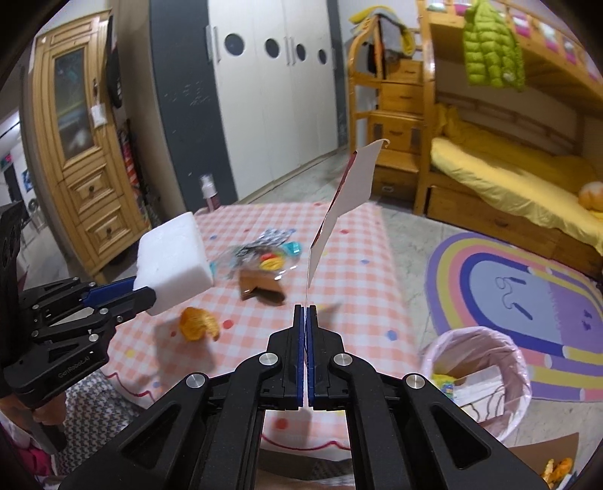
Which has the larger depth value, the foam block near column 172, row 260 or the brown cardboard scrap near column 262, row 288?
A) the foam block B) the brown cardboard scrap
B
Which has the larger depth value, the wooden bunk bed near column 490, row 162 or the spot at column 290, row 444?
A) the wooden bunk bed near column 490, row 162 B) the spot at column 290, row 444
A
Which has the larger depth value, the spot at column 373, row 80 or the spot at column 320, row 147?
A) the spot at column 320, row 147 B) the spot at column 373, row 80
A
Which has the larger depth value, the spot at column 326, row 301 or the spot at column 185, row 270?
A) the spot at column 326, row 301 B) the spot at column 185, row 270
A
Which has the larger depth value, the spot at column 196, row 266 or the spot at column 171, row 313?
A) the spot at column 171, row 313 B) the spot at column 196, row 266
A
